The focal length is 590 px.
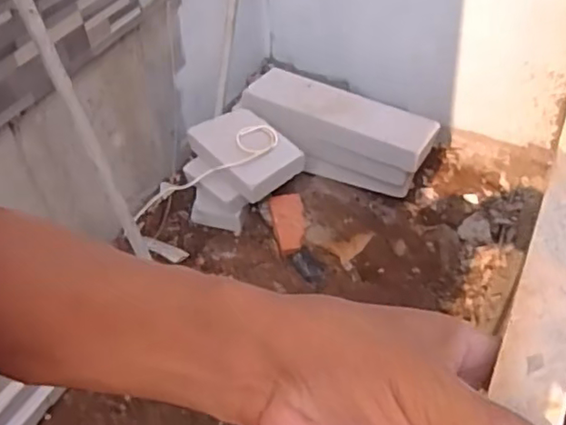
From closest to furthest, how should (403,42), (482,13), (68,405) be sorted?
(68,405)
(482,13)
(403,42)

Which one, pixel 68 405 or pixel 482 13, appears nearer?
pixel 68 405

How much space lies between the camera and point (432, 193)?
182.9 centimetres

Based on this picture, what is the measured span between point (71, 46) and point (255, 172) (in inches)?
22.86

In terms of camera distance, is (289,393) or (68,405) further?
(68,405)

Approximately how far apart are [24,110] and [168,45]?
46.6 cm

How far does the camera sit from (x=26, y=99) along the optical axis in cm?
125.0

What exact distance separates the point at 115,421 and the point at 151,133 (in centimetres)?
77.7

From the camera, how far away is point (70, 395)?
56.07 inches

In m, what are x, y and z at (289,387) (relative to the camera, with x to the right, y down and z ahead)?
(0.003, 0.067, 0.236)

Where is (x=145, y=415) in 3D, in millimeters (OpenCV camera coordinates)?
(-302, 448, 1380)

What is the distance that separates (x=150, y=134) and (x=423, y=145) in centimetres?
78.6

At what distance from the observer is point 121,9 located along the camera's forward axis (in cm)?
145.3

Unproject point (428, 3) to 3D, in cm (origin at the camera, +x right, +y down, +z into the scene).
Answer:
(42.0, -60.6, 165.6)

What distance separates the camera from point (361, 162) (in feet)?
5.687

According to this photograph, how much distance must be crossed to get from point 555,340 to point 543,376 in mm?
18

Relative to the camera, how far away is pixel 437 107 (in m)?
1.876

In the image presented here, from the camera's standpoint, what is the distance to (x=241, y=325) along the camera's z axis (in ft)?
0.828

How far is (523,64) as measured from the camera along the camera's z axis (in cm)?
162.9

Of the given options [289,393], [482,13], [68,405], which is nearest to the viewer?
[289,393]

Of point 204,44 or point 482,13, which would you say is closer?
point 482,13

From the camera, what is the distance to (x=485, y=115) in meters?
1.803

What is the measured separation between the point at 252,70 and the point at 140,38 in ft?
1.955
